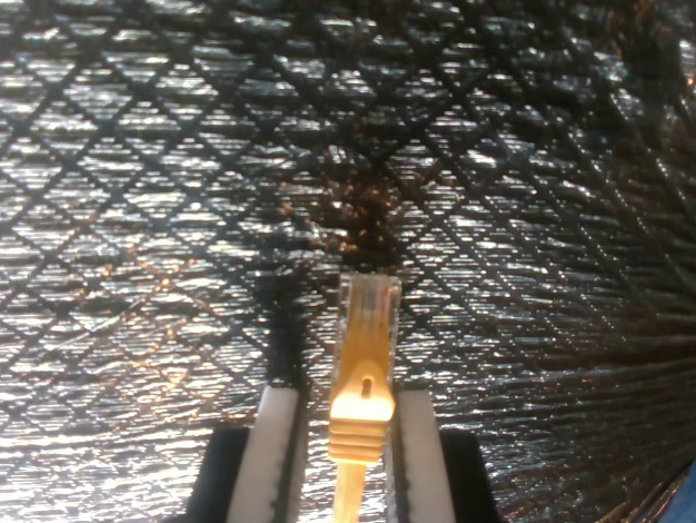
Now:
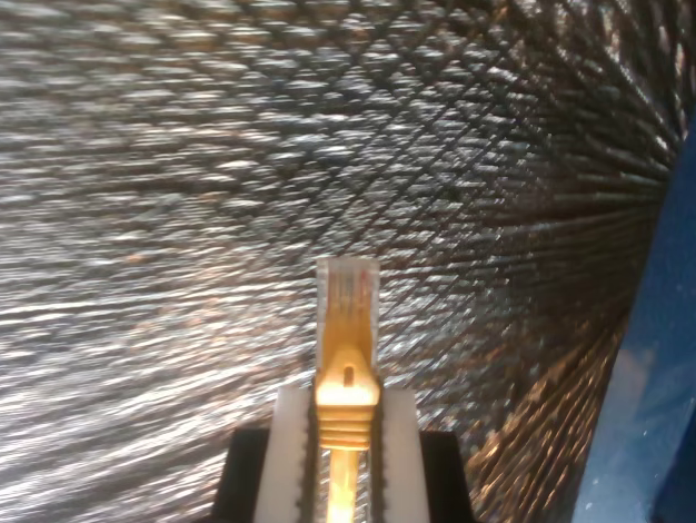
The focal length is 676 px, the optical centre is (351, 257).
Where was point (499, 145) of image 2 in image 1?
[559, 275]
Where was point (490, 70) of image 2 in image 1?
[561, 185]
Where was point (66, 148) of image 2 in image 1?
out of view
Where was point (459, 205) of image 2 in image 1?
[494, 343]
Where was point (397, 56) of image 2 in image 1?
[435, 161]
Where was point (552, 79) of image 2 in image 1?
[642, 199]
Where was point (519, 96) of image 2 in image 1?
[595, 218]
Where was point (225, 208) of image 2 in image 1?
[177, 338]
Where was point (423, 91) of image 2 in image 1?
[464, 206]
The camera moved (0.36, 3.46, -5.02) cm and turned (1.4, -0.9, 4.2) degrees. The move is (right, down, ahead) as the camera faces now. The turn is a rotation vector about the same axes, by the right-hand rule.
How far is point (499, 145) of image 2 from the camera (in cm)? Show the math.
Same point in image 1: (559, 275)
Lens distortion: small
Corrected for the turn = (559, 275) rotated by (-1.4, 0.9, -4.2) degrees = (572, 276)
Parallax in y = 276 - 145 = 131 px
Pixels from centre = 276 - 257 = 19 px
Depth = (focal length · move down - pixels from centre · move ahead) / parallax = (676 · 3.46 - 19 · (-5.02)) / 131 = (2338.96 - (-95.38)) / 131 = 2434.34 / 131 = 18.6 cm
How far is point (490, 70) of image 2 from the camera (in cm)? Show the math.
Same point in image 1: (561, 185)
Lens distortion: small
Corrected for the turn = (561, 185) rotated by (-1.4, 0.9, -4.2) degrees = (567, 186)
Parallax in y = 186 - 70 = 116 px
Pixels from centre = 186 - 257 = -71 px
Depth = (focal length · move down - pixels from centre · move ahead) / parallax = (676 · 3.46 - (-71) · (-5.02)) / 116 = (2338.96 - 356.42) / 116 = 1982.54 / 116 = 17.1 cm
